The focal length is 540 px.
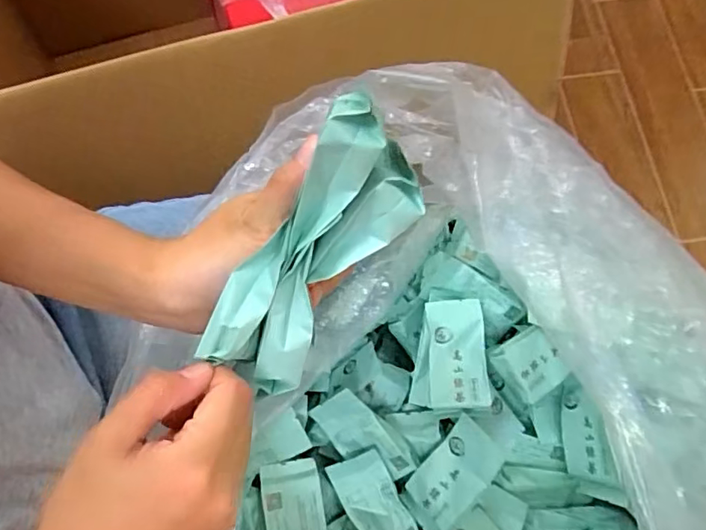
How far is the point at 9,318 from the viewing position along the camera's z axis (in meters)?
0.372

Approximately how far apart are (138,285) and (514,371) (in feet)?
1.248

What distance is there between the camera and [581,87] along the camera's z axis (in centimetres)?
124.9

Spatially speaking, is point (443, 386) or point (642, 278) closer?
point (642, 278)

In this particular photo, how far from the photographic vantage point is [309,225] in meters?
0.237

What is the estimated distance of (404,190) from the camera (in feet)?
0.767

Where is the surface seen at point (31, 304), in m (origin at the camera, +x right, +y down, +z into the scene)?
(-0.249, 0.031, 0.401)

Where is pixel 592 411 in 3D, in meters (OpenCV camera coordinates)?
(0.225, 0.139, 0.537)

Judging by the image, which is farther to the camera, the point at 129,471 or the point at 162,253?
the point at 162,253

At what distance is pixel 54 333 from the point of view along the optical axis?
40.3cm

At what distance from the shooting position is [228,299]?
0.251m

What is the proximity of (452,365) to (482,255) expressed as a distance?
15.7 centimetres

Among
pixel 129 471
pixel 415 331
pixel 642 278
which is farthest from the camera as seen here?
pixel 415 331

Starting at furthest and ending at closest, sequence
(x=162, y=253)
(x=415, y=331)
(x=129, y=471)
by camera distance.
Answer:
(x=415, y=331) > (x=162, y=253) > (x=129, y=471)

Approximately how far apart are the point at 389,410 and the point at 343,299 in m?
0.132

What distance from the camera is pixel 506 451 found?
0.554 m

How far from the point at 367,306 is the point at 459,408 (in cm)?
13.0

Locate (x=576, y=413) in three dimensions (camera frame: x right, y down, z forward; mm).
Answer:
(215, 144, 548)

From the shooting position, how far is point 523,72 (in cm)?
69.7

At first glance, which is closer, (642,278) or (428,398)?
(642,278)

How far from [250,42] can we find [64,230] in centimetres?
37.3

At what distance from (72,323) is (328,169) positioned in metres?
0.307

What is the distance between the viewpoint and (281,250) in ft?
0.802
